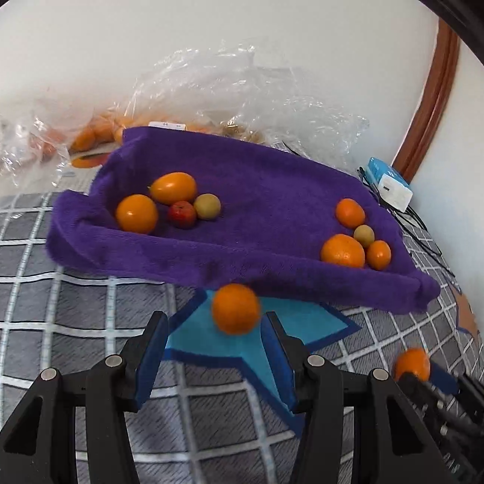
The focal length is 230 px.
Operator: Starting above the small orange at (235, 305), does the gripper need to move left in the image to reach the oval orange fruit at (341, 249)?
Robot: no
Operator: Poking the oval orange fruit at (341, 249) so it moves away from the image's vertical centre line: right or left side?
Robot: left
